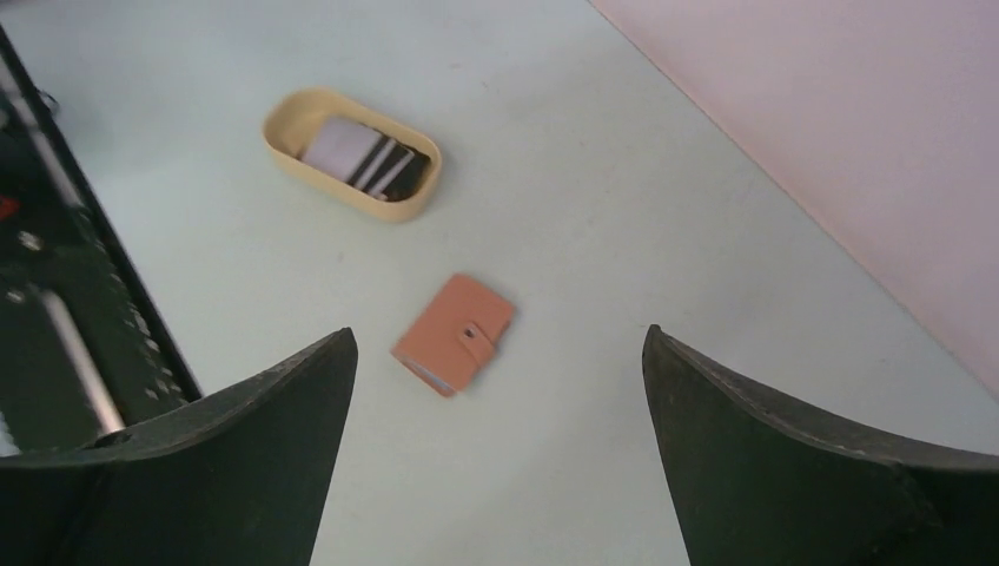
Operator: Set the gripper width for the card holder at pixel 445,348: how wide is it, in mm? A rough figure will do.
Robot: 111mm
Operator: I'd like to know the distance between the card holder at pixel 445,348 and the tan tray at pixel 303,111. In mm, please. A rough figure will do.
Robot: 319mm
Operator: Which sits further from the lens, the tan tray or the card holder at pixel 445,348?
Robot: The tan tray
